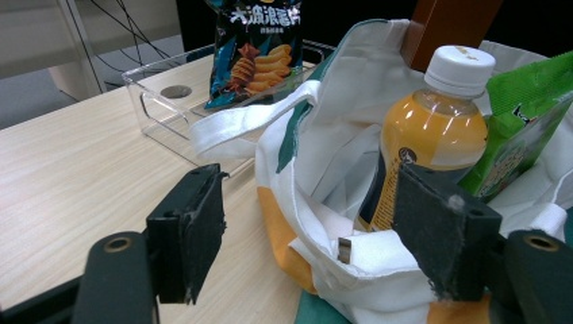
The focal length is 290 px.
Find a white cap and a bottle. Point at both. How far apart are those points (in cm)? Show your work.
White cap: pixel (460, 68), depth ≈ 14.6 cm
Bottle: pixel (434, 127), depth ≈ 16.2 cm
Gap in the image plane ≈ 2.8 cm
Depth gap = 16.2 - 14.6 = 1.6 cm
Straight-line distance = √(gap in the image plane² + depth gap²) = √(2.8² + 1.6²) = 3.2 cm
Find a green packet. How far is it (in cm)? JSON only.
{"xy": [530, 91], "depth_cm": 17.8}
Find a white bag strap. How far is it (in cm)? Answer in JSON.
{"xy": [215, 132], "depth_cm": 20.4}
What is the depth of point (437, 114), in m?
0.162
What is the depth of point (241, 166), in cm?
33.3
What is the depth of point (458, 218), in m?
0.068
